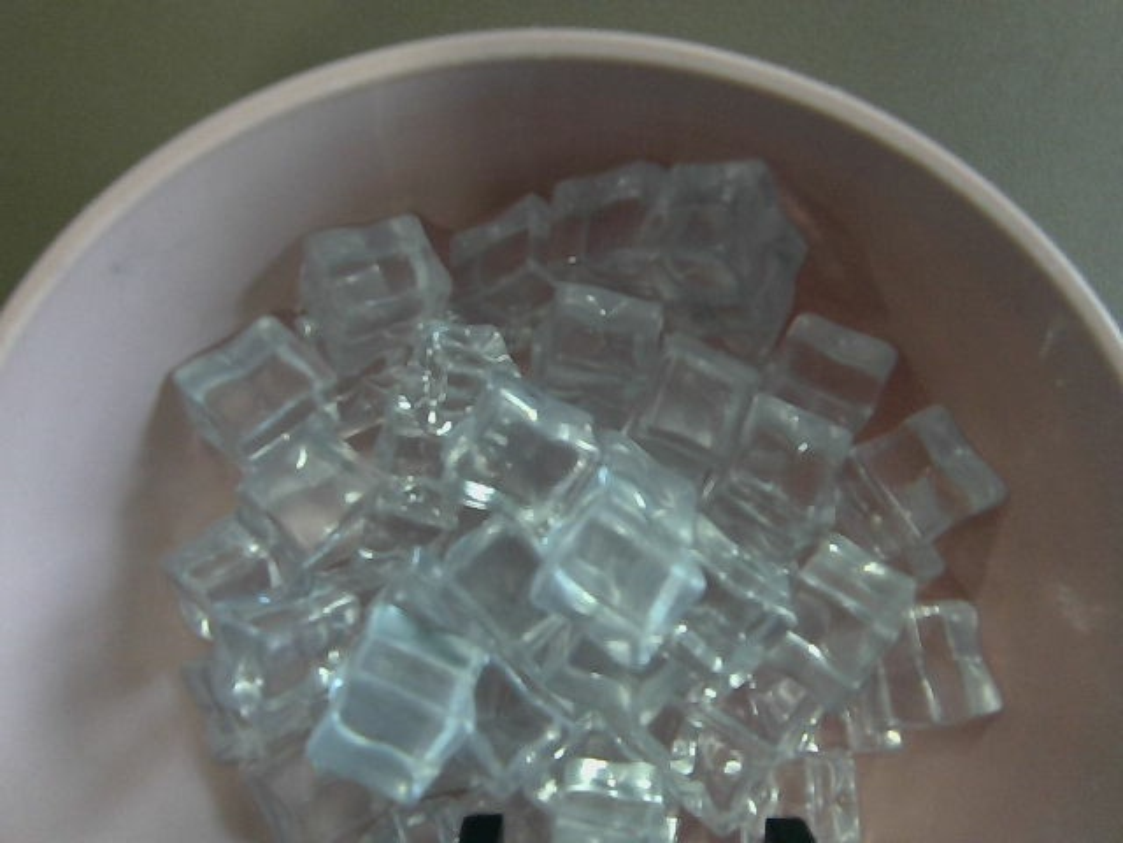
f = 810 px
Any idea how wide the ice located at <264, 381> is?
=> 2.7 centimetres wide.
